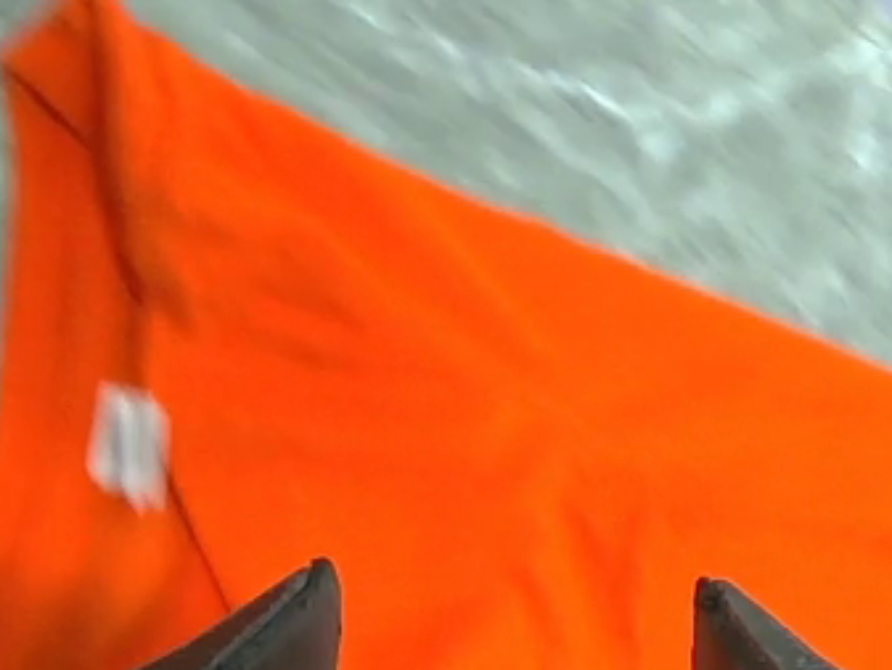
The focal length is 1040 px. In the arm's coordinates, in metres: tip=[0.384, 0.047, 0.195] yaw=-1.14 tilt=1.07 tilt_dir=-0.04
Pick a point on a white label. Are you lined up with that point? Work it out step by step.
White label: at (131, 427)
Spot straight below the gripper: (128, 537)
Error right in the image ≈ -0.001 m
Error up in the image ≈ 0.030 m
Image right, in the arm's axes = (cos(yaw), sin(yaw)) = (cos(-1.14), sin(-1.14)) = (0.418, -0.909)
Image up, in the arm's axes = (-sin(yaw), cos(yaw)) = (0.909, 0.418)
Move = error right · image right + error up · image up = -0.001 · (0.418, -0.909) + 0.030 · (0.909, 0.418) = (0.027, 0.013) m
Goal = tip + move = (0.384, 0.047) + (0.027, 0.013) = (0.411, 0.060) m
Distance to move = √(0.027² + 0.013²) = 0.030 m
Lined up (within 0.02 m)? 0.030 ≥ 0.02, so no
